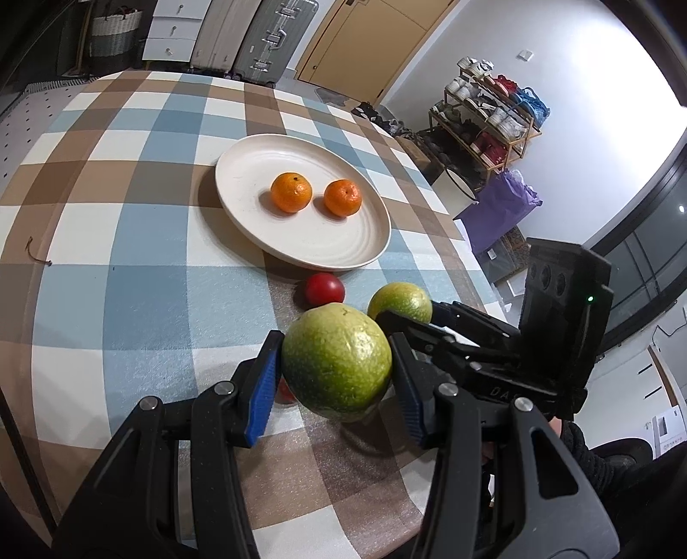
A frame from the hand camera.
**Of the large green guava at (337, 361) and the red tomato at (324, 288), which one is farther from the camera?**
The red tomato, I'd say.

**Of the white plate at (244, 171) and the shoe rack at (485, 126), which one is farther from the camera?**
The shoe rack, I'd say.

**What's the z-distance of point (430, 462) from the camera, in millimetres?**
Close to 209 mm.

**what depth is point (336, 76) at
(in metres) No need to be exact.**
The camera is 2.27 m from point (336, 76).

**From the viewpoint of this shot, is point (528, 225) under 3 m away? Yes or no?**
Yes

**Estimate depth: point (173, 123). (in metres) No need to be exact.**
Close to 0.29 m.

